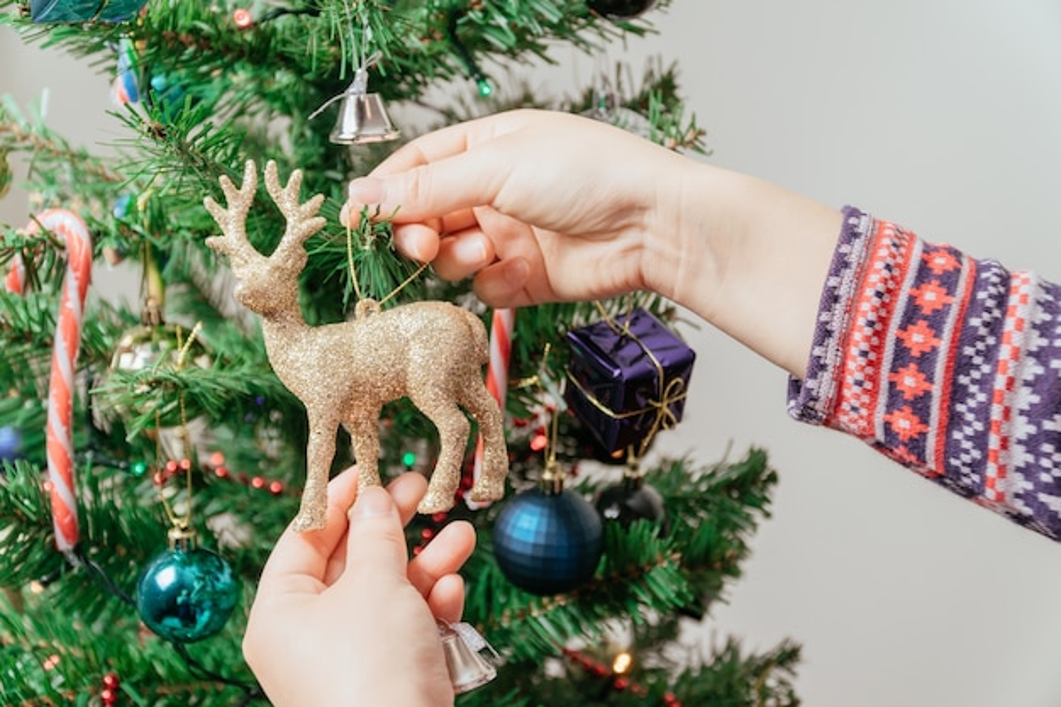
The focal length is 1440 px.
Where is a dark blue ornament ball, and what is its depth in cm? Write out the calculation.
Position in the image: (548, 541)
Edge pixels: (494, 546), (602, 534)
Size in the image = sqrt((602 - 494)**2 + (546 - 534)**2) = 109 px
Physical size ~ 4.7 cm
Distance = focal length * physical size / size in the image = 1440 * 4.7 / 109 = 62.1 cm
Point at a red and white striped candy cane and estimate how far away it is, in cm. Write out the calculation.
Position in the image: (61, 365)
Edge pixels: (61, 209), (65, 551)
Size in the image = sqrt((65 - 61)**2 + (551 - 209)**2) = 342 px
Physical size ~ 14.8 cm
Distance = focal length * physical size / size in the image = 1440 * 14.8 / 342 = 62.3 cm
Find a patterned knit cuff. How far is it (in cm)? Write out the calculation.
Position in the image: (831, 322)
Edge pixels: (807, 421), (860, 211)
Size in the image = sqrt((860 - 807)**2 + (421 - 211)**2) = 217 px
Physical size ~ 8.3 cm
Distance = focal length * physical size / size in the image = 1440 * 8.3 / 217 = 55.1 cm
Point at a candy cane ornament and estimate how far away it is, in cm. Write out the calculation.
Position in the image: (495, 378)
Edge pixels: (473, 509), (507, 309)
Size in the image = sqrt((507 - 473)**2 + (509 - 309)**2) = 203 px
Physical size ~ 8.9 cm
Distance = focal length * physical size / size in the image = 1440 * 8.9 / 203 = 63.1 cm
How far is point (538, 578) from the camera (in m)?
0.623
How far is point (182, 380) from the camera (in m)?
0.576
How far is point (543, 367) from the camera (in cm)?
67.5
